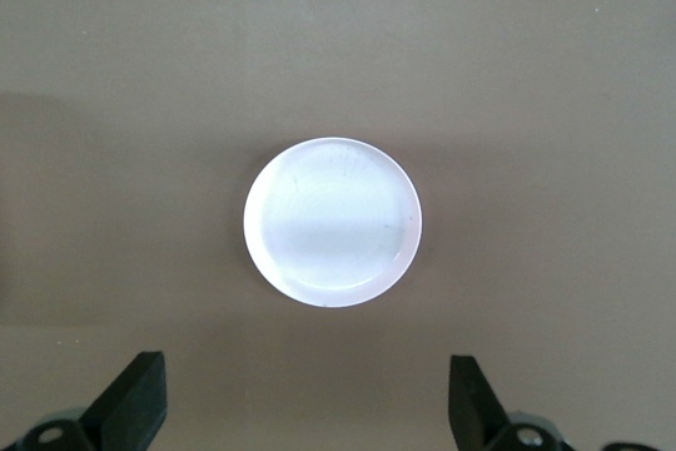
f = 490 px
the pink plate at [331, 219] depth: 51.9 cm.
